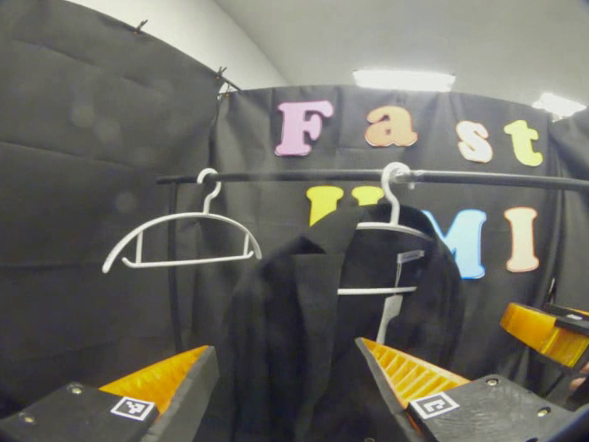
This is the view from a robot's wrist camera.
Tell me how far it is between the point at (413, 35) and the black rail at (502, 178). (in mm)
Just about 2391 mm.
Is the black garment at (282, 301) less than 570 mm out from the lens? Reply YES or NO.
YES
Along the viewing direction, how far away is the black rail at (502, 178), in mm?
Maybe 327 mm.
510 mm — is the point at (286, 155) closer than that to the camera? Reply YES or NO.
NO
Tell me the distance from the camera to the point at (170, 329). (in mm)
Its depth is about 1040 mm.
